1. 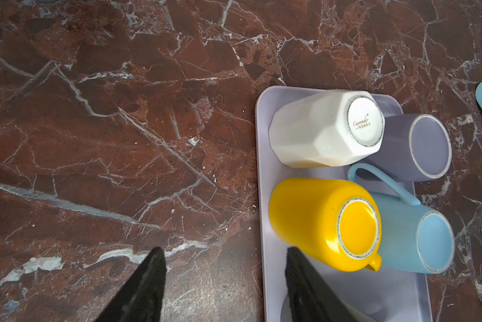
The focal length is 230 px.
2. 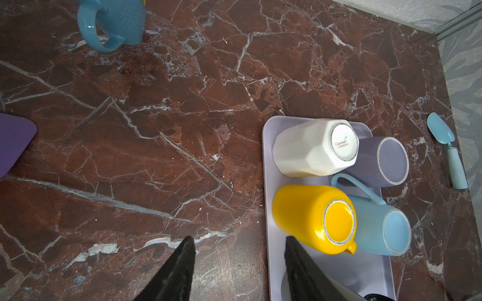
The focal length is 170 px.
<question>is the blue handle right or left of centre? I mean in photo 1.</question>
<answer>right</answer>
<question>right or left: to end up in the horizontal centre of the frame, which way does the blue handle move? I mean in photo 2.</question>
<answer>left</answer>
